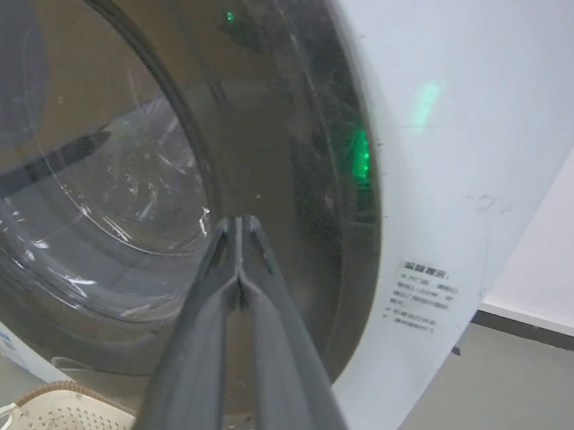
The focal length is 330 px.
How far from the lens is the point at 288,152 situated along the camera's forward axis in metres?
0.154

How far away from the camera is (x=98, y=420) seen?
0.418 meters

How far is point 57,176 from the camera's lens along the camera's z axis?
304 mm

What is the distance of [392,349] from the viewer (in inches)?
8.81

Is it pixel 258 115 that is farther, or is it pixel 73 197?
pixel 73 197

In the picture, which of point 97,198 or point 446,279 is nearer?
point 446,279

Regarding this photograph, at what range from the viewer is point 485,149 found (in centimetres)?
15.2

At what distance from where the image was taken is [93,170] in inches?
11.58

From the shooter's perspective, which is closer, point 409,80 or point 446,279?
point 409,80

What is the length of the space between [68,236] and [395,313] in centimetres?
33.2

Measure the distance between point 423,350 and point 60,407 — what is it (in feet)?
1.595

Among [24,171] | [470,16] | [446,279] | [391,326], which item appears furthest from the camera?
[24,171]

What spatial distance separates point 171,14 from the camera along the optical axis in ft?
0.453

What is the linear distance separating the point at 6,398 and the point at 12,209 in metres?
0.436

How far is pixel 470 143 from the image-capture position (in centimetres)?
15.2

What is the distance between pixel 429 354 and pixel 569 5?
7.35 inches

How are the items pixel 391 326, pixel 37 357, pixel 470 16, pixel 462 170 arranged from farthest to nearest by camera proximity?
pixel 37 357 → pixel 391 326 → pixel 462 170 → pixel 470 16

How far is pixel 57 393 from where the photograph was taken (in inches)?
15.77

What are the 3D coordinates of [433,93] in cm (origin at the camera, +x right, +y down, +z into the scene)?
(6.1, -5.2, 14.7)

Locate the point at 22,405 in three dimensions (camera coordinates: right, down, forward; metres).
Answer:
(-0.348, 0.256, 0.373)

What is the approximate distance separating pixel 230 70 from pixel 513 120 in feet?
0.393

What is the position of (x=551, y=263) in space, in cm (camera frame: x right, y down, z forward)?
(51.7, 9.4, 71.1)

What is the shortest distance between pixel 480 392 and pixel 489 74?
733 mm
